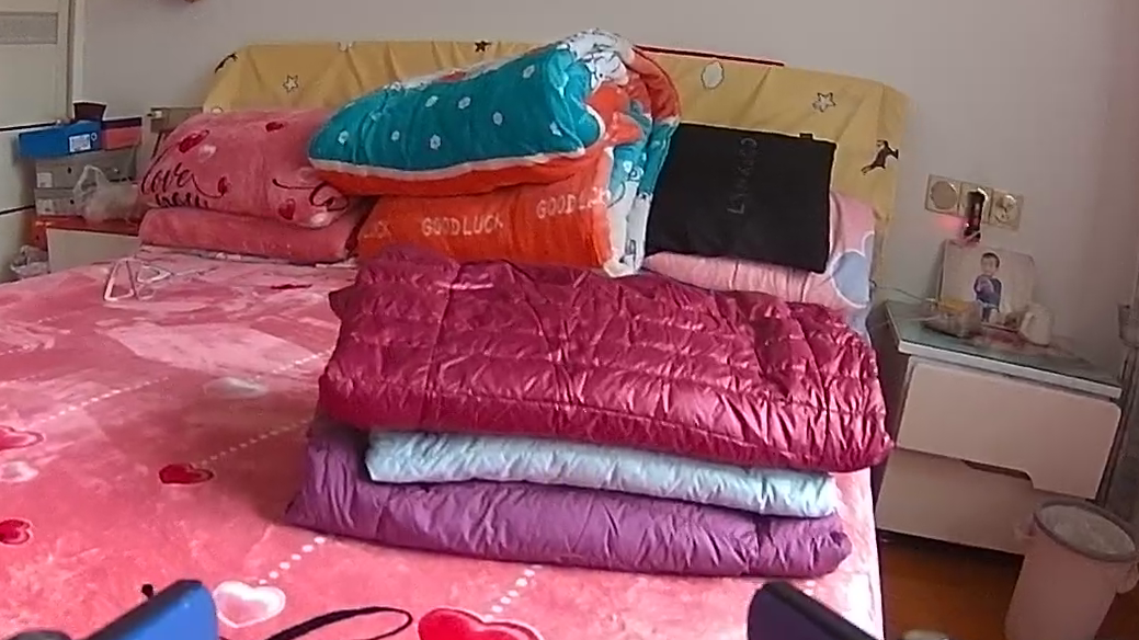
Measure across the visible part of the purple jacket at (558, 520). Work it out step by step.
True span ≈ 45.9 cm
Endpoints: (302, 472), (830, 571)
Span in pixels = √((830 − 302)² + (571 − 472)²) = 537 px
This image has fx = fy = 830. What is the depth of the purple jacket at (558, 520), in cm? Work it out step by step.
Depth = focal length × true span / span in pixels = 830 × 45.9 / 537 = 70.9 cm
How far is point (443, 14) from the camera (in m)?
1.995
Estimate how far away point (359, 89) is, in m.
2.052
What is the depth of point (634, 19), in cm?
182.7
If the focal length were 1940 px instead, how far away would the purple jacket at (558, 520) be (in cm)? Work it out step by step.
Depth = focal length × true span / span in pixels = 1940 × 45.9 / 537 = 165.8 cm
